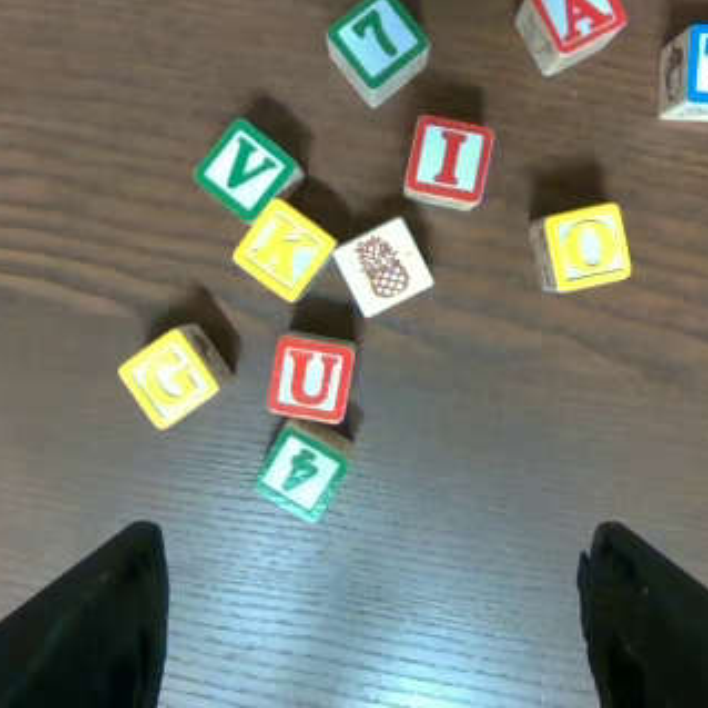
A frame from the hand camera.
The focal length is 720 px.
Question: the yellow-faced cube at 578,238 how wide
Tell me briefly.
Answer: Somewhere near 3.3 centimeters.

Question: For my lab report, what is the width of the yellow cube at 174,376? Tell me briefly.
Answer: Roughly 3.7 centimeters.

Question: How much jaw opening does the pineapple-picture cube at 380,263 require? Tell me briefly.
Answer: roughly 3.0 centimeters

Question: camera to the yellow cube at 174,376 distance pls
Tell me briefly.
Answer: I'd estimate 28.2 centimeters.

